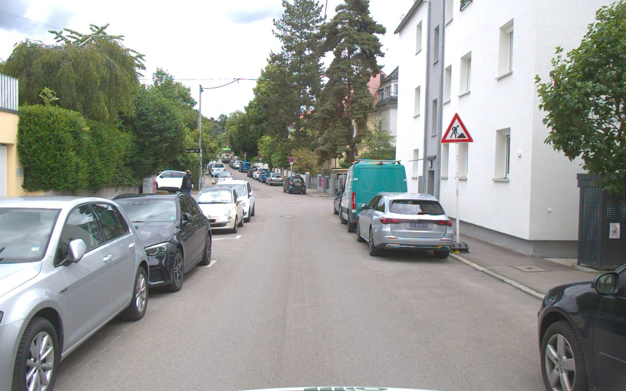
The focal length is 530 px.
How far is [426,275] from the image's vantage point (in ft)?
32.0

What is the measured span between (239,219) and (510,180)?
30.2 feet

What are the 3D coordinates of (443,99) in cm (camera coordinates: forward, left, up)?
(2027, -482, 342)

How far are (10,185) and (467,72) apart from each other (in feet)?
48.1

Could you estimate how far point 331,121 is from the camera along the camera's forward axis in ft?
167

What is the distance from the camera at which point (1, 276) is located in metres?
3.53

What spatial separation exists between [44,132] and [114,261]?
11.6m

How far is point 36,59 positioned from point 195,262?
37.6 feet

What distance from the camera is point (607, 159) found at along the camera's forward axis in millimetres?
9531

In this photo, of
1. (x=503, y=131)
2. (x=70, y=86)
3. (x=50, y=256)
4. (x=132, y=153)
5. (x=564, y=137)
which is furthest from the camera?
(x=132, y=153)

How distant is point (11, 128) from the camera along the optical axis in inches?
570

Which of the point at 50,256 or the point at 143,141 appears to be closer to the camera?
the point at 50,256

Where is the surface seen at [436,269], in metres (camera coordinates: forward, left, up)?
(10.64, -2.39, -1.49)

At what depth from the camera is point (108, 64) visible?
1857 cm

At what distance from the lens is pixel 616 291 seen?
330 cm

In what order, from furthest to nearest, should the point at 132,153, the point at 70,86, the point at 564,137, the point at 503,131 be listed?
the point at 132,153
the point at 70,86
the point at 503,131
the point at 564,137

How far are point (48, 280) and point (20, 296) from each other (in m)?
0.32

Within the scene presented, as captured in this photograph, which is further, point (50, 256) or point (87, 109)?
point (87, 109)

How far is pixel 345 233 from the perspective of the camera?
1799cm

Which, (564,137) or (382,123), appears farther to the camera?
(382,123)

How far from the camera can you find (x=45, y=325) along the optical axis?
3.81 m

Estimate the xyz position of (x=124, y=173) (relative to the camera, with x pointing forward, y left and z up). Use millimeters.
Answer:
(21050, 7756, 720)

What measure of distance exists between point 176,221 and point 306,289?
2490mm
